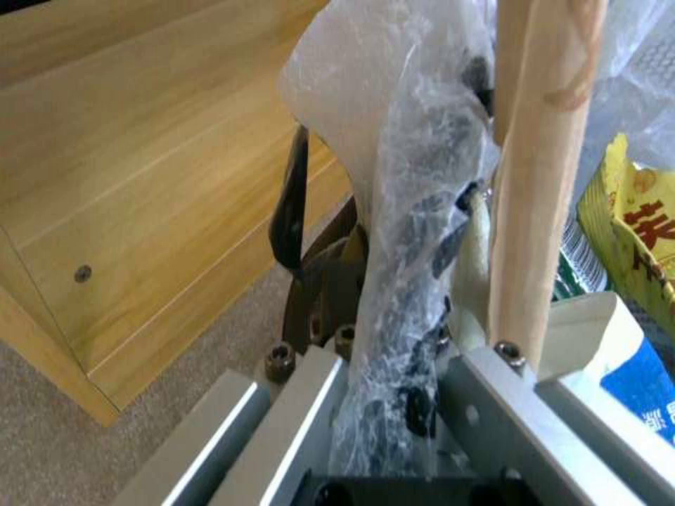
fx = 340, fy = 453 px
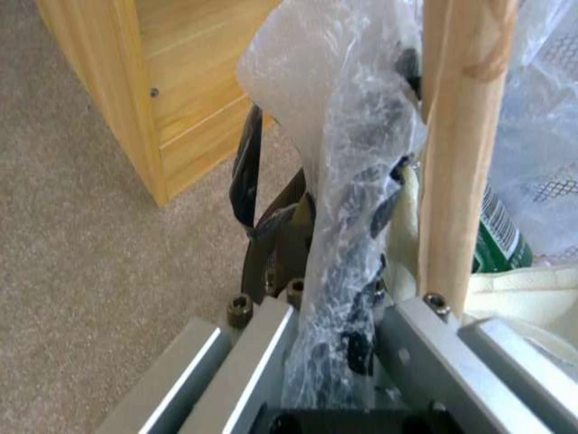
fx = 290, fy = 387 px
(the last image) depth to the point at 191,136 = 38.1 centimeters
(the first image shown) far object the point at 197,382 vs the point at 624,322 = the point at 197,382
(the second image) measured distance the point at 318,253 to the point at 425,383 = 4.0 centimeters
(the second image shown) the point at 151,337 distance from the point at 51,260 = 14.5 centimeters
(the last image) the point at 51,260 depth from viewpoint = 35.6 centimeters
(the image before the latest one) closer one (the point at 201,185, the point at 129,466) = the point at 129,466
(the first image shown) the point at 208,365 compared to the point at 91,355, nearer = the point at 91,355
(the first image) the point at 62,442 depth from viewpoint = 31.7 centimeters
